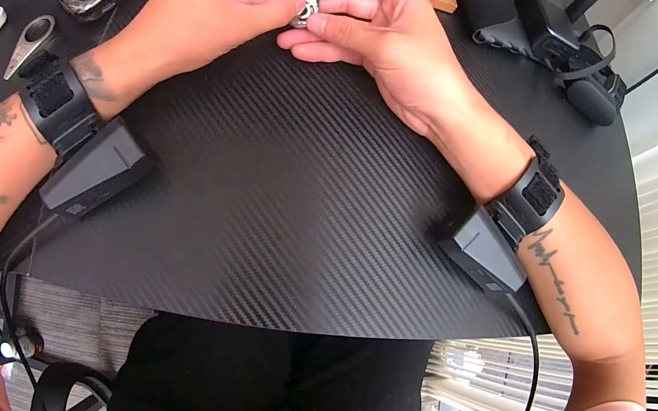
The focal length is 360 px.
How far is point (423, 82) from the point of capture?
0.20m

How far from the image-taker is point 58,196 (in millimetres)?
163

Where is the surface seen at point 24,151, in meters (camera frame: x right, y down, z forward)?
(-0.174, -0.031, 0.150)

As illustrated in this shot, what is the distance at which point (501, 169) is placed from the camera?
0.692 feet

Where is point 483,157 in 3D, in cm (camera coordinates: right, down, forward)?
(9.9, -2.9, 21.2)

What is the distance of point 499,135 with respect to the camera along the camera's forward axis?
0.671ft

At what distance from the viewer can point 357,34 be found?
0.21m

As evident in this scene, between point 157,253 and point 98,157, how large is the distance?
0.274 ft

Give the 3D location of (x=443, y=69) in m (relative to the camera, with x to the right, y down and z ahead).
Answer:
(0.072, -0.081, 0.200)

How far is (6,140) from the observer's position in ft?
0.46

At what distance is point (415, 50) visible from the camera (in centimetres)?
19.7

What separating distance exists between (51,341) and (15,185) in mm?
936

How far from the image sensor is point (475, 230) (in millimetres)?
208

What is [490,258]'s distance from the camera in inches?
8.31
